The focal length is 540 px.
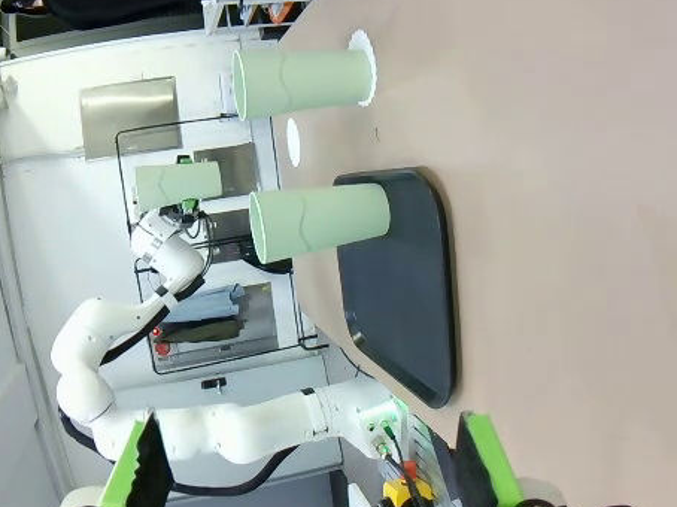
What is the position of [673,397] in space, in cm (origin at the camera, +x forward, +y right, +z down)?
(27.6, 20.4, 8.3)

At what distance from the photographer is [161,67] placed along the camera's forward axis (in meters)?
4.052

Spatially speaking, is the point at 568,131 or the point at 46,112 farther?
the point at 46,112

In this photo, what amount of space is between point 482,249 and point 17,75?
4451 millimetres

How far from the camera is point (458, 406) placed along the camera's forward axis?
1.819 feet

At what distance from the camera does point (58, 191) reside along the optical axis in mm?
3866

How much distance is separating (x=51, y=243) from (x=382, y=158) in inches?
156.53

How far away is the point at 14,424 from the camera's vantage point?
129.65 inches

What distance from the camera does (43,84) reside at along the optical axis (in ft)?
12.342

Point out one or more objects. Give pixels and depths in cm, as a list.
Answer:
- coaster [361, 42]: 63.8 cm

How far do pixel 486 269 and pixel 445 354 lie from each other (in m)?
0.117

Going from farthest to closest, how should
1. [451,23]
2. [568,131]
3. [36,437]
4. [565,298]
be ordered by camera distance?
[36,437] → [451,23] → [565,298] → [568,131]

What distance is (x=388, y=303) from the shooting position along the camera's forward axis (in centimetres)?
69.3

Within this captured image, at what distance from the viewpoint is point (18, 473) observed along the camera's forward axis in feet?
10.292

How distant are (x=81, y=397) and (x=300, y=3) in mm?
3017

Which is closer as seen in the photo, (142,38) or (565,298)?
(565,298)

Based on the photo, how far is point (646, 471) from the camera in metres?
0.299

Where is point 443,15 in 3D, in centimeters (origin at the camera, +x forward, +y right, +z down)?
(45.8, 9.8, -21.8)
